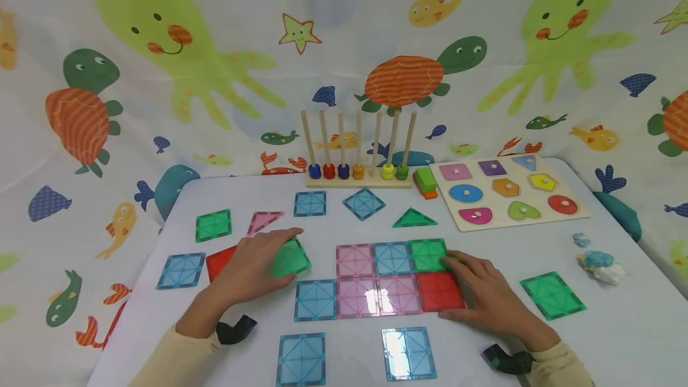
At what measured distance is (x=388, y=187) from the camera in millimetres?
629

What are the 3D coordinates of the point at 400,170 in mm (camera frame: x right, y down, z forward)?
(121, -64, 604)

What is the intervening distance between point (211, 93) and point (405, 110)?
14.92 inches

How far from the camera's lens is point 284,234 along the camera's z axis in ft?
1.42

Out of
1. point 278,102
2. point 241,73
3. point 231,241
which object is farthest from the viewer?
point 231,241

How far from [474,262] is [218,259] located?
50.1cm

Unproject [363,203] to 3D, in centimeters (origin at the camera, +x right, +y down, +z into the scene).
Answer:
(3.2, 2.4, 59.7)

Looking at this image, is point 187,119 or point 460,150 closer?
point 187,119

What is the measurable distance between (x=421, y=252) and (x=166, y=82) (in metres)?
0.58

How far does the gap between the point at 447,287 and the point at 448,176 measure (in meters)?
0.30

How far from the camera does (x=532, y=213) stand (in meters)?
0.55

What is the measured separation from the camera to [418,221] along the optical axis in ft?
1.84

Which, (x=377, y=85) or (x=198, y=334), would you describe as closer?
(x=198, y=334)

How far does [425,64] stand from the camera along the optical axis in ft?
1.46

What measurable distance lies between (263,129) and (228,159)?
142 millimetres

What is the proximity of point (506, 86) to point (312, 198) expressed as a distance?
0.48 metres

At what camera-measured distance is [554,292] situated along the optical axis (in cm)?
45.5

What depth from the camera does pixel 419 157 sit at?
65.0 cm

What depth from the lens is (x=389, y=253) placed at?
0.51 meters

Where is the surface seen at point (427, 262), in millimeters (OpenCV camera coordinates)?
(154, 151, 497)

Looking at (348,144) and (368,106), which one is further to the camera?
(348,144)

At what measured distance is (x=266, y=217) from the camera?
0.58 m

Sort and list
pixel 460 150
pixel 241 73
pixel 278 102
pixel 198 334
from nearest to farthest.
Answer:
pixel 198 334
pixel 241 73
pixel 278 102
pixel 460 150
